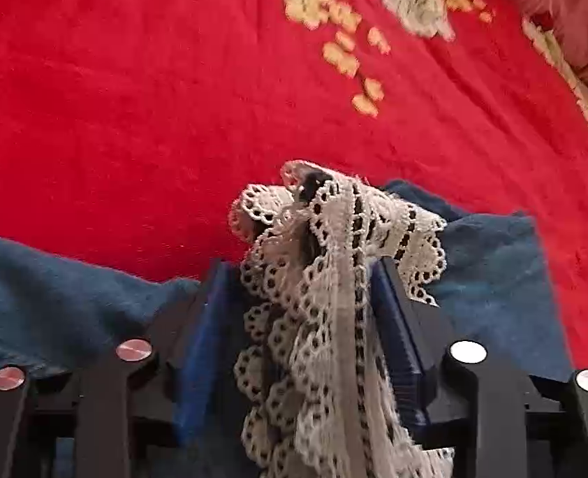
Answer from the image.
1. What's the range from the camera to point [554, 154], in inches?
That's 13.8 in.
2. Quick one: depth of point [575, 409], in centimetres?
Its depth is about 6.3 cm.
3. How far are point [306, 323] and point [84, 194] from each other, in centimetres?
I'd say 8.4 cm.
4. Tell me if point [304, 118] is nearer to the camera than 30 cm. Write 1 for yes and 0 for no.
1
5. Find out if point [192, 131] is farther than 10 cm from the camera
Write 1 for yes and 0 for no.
1
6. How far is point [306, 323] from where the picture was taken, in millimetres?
It's 108 mm away.
